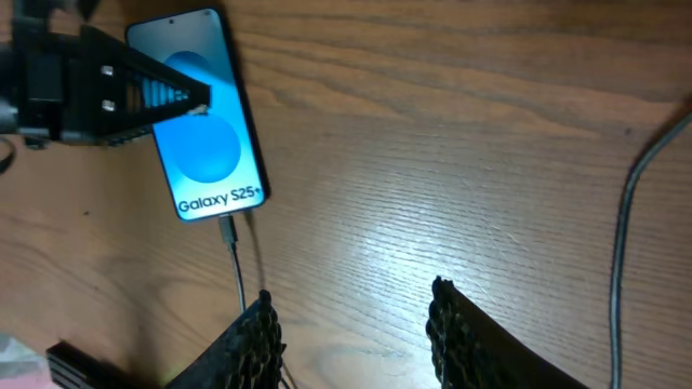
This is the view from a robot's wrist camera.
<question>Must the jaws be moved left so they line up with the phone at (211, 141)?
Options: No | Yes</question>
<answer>Yes</answer>
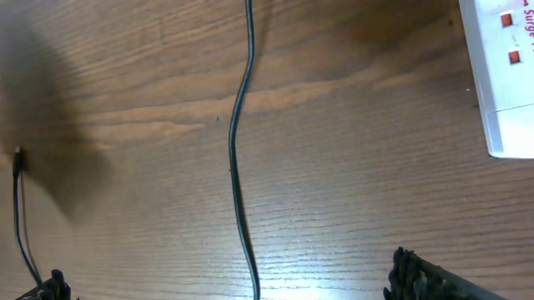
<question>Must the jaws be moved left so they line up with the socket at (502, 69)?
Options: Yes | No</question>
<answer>No</answer>
